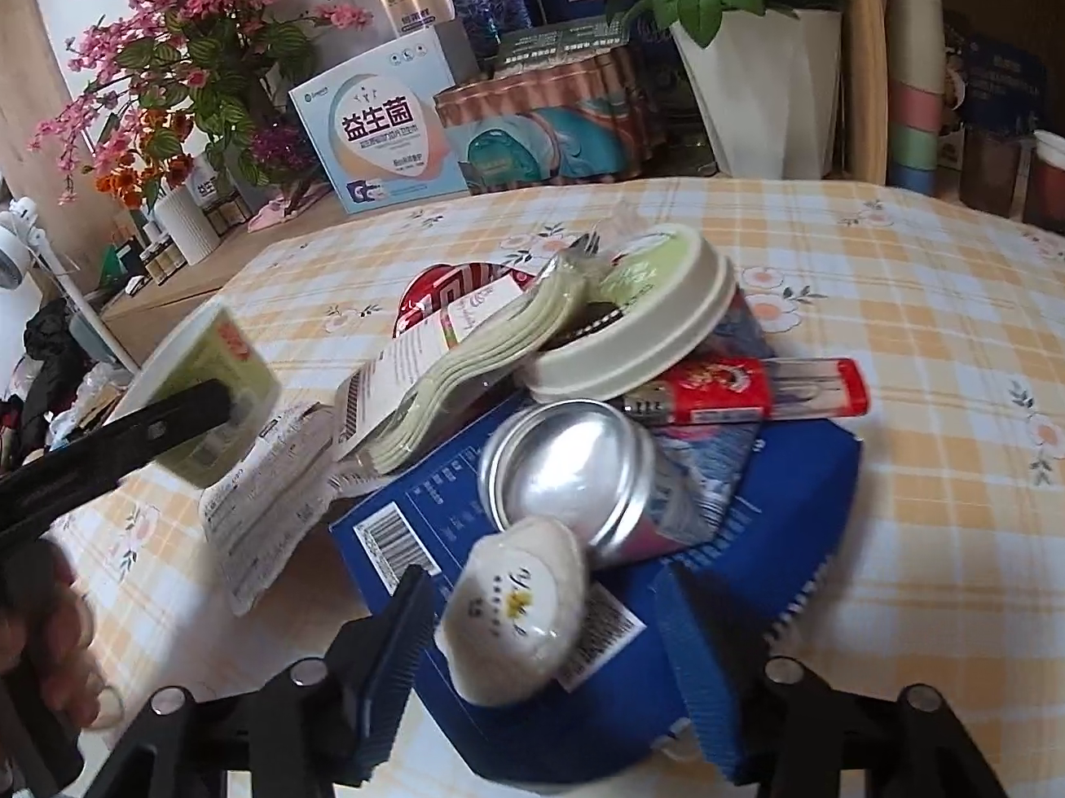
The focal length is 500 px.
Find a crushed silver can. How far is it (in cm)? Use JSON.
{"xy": [578, 464], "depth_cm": 13.8}
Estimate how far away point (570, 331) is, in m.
0.161
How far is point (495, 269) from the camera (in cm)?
27.1
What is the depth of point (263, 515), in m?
0.207
